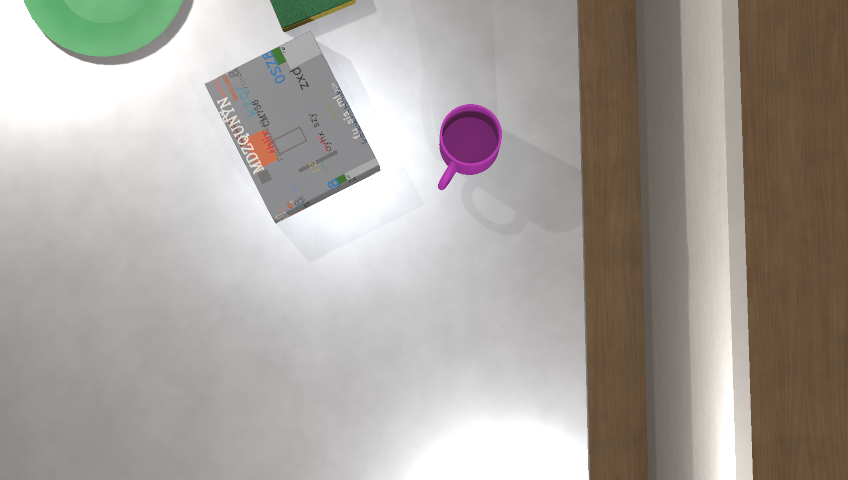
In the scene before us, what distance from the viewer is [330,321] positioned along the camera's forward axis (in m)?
2.77

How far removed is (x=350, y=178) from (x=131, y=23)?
1.208 ft

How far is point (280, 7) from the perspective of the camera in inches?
109.15

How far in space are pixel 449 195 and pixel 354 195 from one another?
12.6cm

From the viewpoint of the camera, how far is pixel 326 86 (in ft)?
8.97

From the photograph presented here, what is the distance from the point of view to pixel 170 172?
278.5 centimetres

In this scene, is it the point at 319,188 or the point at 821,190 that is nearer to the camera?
the point at 319,188

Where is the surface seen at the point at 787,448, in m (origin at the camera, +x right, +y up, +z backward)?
(0.598, -0.343, -3.452)

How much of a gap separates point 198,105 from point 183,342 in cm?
31.6

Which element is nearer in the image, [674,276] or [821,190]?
[674,276]

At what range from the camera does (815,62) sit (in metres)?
3.51

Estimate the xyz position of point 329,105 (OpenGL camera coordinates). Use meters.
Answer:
(-0.123, 0.175, -2.732)

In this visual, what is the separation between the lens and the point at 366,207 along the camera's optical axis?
9.123ft

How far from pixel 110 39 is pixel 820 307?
1328 mm

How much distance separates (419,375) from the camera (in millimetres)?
2760

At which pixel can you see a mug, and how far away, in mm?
(468,141), 2785 mm

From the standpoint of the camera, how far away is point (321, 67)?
2737mm

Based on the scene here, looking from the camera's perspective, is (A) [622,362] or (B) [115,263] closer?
(B) [115,263]
